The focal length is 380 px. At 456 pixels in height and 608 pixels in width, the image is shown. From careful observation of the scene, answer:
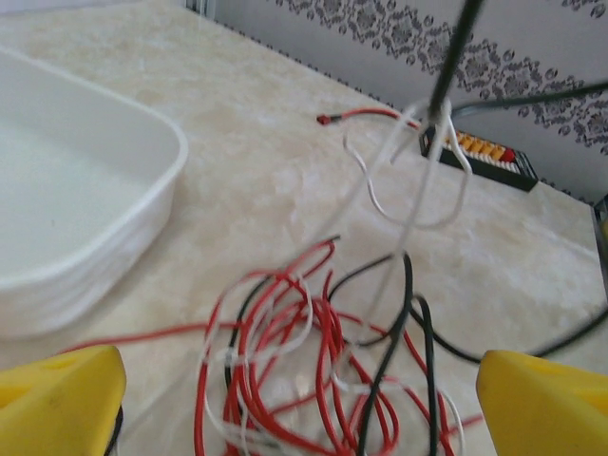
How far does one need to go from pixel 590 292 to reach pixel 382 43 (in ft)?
1.42

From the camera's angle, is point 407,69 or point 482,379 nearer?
point 482,379

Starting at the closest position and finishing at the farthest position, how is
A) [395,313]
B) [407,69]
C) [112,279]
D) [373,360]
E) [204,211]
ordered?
1. [112,279]
2. [373,360]
3. [395,313]
4. [204,211]
5. [407,69]

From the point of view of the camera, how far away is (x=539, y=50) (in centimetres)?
48.1

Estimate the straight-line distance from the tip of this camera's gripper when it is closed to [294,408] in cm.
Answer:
12.6

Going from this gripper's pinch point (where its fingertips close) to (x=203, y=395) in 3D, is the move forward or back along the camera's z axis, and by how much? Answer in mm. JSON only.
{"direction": "forward", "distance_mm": 93}

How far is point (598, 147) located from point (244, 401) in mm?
578

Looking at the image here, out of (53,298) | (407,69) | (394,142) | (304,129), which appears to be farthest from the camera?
(407,69)

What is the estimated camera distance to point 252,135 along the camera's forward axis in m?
0.38

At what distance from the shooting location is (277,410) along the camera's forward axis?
19.7 cm

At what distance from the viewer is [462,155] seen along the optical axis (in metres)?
0.43

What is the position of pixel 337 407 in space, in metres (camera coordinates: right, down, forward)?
(0.022, 0.097, 0.204)

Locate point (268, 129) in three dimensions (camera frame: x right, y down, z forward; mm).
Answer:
(-31, -108, 399)

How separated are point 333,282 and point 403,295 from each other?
5.5 cm

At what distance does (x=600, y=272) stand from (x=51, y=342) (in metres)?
0.47

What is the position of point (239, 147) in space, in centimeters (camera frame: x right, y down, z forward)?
(-5.6, -8.1, 36.3)

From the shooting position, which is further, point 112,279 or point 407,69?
point 407,69

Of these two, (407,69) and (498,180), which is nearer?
(498,180)

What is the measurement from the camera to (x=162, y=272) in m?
0.24

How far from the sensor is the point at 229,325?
226mm

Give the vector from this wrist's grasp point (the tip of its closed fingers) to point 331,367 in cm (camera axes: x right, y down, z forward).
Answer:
(1.9, 4.7, 13.0)

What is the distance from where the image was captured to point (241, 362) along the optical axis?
0.20m

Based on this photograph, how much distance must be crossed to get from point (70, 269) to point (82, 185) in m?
0.14

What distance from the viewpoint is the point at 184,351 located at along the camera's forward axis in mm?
210

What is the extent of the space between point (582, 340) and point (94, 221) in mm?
382

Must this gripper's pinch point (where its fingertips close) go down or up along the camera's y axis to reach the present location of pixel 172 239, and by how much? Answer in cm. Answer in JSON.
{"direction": "up", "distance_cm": 2.8}

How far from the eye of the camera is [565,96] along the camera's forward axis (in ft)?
1.62
